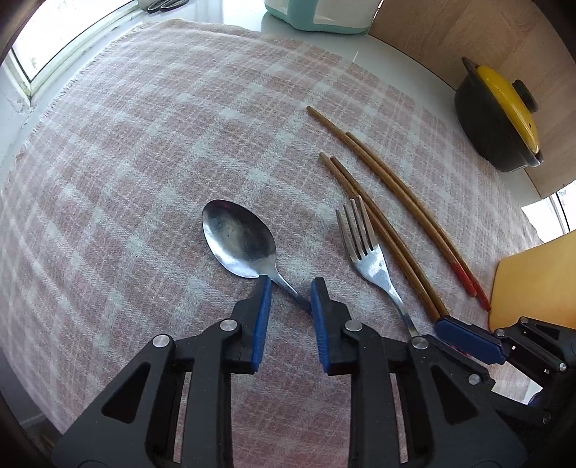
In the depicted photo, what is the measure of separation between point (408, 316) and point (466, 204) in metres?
0.132

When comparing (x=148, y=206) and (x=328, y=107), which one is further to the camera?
(x=328, y=107)

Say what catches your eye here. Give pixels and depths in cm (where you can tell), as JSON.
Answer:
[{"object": "spoon", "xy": [237, 237], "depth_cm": 12.5}, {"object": "wood panel", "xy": [486, 32]}, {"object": "worktop", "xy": [363, 50], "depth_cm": 21.6}]

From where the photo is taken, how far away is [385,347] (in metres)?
0.068

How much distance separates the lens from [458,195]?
170mm

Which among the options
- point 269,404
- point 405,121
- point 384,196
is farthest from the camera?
point 405,121

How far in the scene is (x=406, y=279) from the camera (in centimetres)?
14.0

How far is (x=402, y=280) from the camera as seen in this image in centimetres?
13.9

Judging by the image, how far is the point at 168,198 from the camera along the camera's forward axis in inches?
5.07

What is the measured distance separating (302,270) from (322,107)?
0.436 feet

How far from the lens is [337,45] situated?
0.207m

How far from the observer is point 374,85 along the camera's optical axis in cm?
18.8

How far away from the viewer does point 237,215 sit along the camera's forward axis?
0.127 m

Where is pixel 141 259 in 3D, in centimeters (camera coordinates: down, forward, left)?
(2.0, 11.6, 9.2)

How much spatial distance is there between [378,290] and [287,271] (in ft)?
0.205

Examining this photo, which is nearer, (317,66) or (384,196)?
(384,196)

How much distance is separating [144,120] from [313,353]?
8.41 inches

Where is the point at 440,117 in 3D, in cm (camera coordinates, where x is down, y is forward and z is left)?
(-13.6, 20.2, -18.7)
